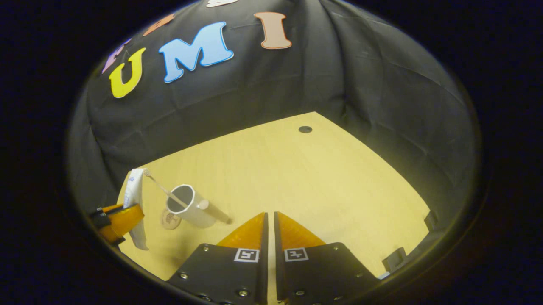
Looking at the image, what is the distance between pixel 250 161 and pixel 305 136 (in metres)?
0.236

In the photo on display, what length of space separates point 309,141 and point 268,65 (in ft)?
1.513

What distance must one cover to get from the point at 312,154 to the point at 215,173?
0.323 metres

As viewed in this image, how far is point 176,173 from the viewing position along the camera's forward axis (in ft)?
1.424

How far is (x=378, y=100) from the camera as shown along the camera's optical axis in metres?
0.406

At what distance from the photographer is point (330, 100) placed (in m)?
0.670

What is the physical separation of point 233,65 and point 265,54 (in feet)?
0.531

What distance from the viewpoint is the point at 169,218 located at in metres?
0.272

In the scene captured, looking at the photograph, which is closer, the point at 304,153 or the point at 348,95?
the point at 304,153

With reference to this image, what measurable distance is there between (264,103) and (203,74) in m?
0.355

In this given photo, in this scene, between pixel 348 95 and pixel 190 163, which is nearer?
pixel 190 163

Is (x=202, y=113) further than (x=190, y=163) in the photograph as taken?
Yes

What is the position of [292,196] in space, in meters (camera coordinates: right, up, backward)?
(0.050, -0.112, -0.316)

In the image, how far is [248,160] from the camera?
0.448 metres

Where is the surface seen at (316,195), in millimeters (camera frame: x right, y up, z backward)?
(106, -110, -303)

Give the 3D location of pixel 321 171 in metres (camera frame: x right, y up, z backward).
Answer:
(0.138, -0.051, -0.361)

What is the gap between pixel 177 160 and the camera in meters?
0.502

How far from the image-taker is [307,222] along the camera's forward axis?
254 millimetres

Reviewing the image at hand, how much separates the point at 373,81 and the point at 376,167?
1.398ft

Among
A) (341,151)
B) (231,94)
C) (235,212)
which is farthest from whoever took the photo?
(231,94)

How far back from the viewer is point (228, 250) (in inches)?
2.56

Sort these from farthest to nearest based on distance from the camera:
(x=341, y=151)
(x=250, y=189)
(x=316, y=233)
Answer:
(x=341, y=151)
(x=250, y=189)
(x=316, y=233)

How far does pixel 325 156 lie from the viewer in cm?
40.6
